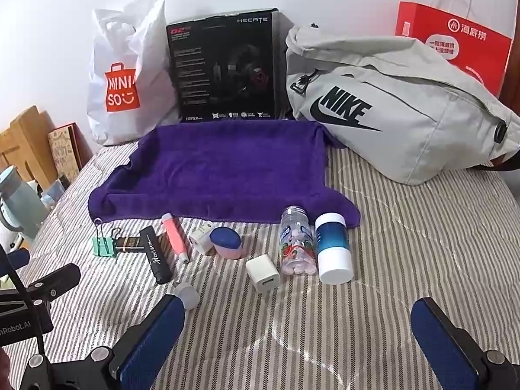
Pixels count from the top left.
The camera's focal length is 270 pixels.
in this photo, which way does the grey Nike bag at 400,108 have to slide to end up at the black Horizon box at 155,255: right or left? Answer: Left.
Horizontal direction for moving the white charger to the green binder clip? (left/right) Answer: Left.
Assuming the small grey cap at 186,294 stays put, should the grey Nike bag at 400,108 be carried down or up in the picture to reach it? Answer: Down.
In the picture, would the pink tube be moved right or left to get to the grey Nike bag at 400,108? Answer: Right.
